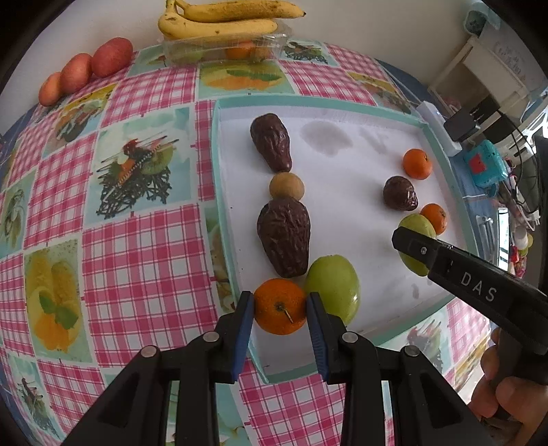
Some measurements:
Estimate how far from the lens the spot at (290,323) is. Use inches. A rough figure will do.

5 in

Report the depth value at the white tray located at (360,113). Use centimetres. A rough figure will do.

21 cm

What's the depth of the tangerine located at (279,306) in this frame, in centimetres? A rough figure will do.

12 cm

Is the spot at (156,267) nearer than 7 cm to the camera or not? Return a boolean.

False

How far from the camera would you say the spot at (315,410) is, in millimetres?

135 mm

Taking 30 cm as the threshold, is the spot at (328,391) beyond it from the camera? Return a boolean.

False

